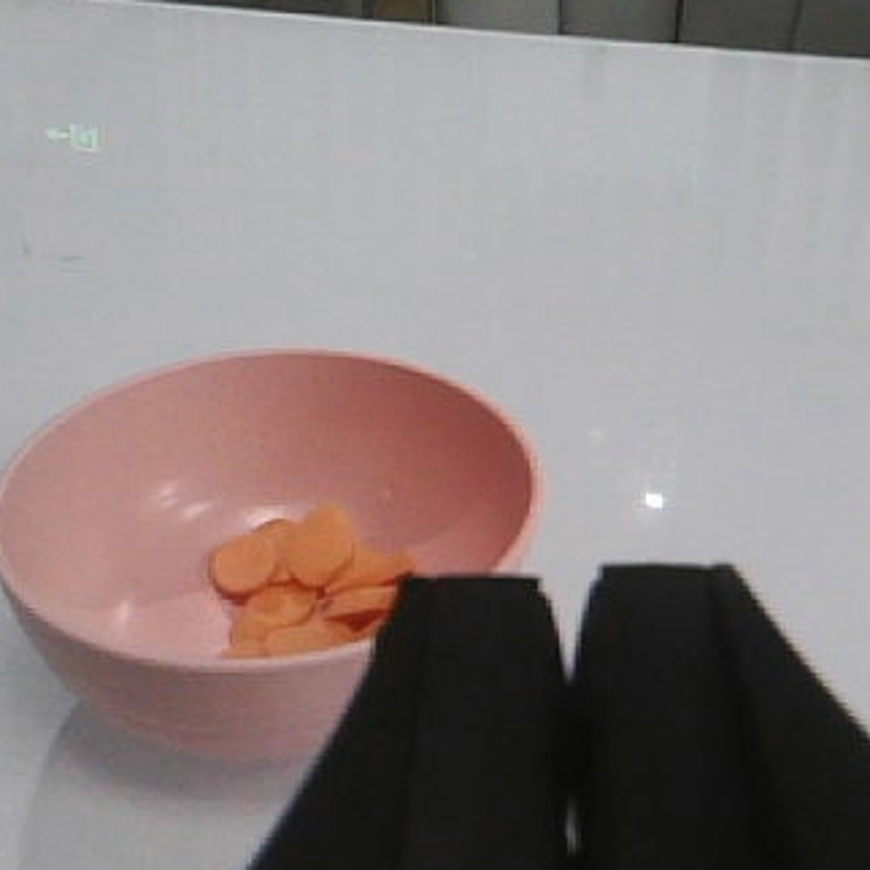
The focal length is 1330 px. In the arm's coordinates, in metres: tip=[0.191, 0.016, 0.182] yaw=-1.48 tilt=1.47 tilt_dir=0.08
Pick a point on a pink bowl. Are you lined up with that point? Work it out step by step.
Pink bowl: pixel (109, 514)
Where the gripper would land, going straight down: (572, 674)
Error right in the image ≈ -0.119 m
Error up in the image ≈ 0.209 m
Image right, in the arm's axes = (cos(yaw), sin(yaw)) = (cos(-1.48), sin(-1.48)) = (0.091, -0.996)
Image up, in the arm's axes = (-sin(yaw), cos(yaw)) = (0.996, 0.091)
Move = error right * image right + error up * image up = -0.119 * (0.091, -0.996) + 0.209 * (0.996, 0.091) = (0.197, 0.138) m
New position = tip + move = (0.191, 0.016) + (0.197, 0.138) = (0.388, 0.154) m
Length of the move = sqrt(0.197^2 + 0.138^2) = 0.241 m
Lined up (within 0.02 m)? 0.241 >= 0.02, so no
